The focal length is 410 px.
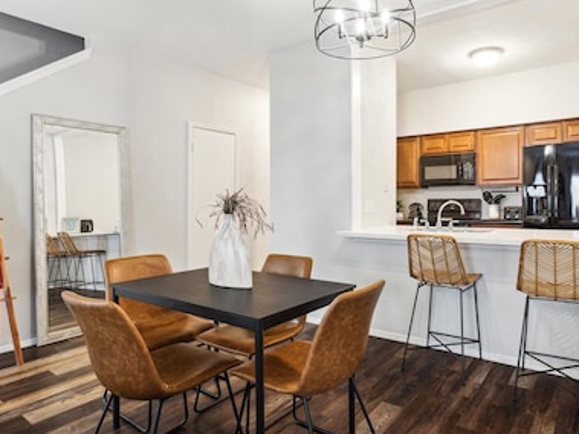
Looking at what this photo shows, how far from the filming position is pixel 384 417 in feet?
7.49

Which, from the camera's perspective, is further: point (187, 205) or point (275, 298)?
point (187, 205)

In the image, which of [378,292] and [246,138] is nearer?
[378,292]

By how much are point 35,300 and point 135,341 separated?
2.67 metres

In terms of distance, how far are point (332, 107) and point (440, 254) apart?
1755 mm

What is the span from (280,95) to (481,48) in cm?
215

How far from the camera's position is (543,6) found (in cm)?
308

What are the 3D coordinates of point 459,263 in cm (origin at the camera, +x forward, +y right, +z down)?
(264, 115, 31)

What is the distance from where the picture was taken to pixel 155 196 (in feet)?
14.6

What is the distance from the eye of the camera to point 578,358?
252 cm

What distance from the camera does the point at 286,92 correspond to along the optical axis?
4.11 meters

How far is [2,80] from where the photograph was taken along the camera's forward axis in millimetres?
3849

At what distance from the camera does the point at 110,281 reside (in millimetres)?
2537

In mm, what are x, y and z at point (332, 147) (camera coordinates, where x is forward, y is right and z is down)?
(3783, 422, -652)

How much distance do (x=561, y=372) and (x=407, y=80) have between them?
12.7ft

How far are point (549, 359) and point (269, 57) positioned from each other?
12.2ft

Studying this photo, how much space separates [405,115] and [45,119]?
4.28 meters

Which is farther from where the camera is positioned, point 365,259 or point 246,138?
point 246,138

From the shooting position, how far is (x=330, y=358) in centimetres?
164

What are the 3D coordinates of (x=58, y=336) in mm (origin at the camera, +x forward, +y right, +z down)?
(3852, -1920, 1012)

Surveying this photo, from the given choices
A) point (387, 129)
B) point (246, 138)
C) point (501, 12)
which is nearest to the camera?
point (501, 12)

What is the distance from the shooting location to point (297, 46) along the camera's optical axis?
3993mm

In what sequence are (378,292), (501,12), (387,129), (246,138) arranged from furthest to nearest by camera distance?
(246,138) > (387,129) > (501,12) > (378,292)
